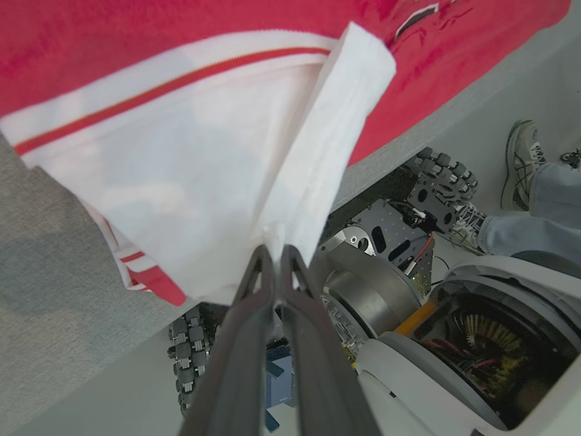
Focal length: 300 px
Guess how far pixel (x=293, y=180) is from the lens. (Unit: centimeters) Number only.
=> 14.5
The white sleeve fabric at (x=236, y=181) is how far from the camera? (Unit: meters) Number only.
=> 0.157
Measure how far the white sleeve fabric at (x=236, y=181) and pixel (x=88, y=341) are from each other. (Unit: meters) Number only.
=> 0.130
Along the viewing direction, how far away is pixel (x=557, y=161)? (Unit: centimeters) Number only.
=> 109.6
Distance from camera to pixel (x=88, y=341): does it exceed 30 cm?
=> no
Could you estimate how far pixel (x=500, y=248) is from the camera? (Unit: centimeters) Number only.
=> 76.7
